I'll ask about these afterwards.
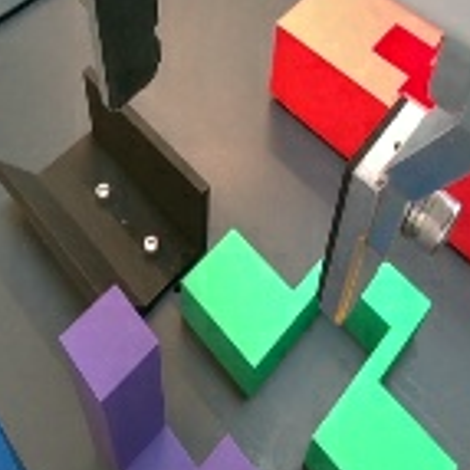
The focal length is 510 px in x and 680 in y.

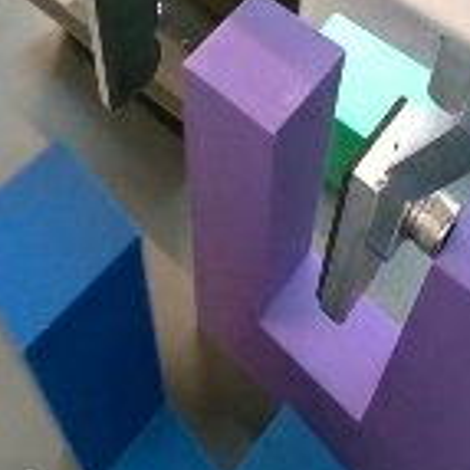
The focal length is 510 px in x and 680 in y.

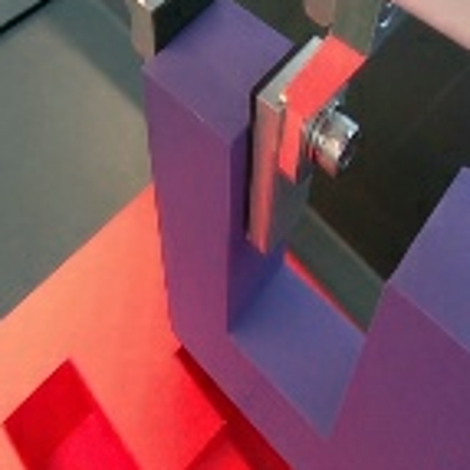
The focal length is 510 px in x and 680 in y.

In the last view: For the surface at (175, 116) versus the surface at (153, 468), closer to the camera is the surface at (175, 116).
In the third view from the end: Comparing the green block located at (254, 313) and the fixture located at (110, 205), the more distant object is the fixture.
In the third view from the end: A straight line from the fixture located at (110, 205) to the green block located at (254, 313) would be 0.13 m long.
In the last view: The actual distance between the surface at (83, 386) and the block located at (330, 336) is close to 0.11 m.
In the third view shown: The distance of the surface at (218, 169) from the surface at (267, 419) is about 0.08 m.
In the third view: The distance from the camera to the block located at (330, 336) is 0.17 m.
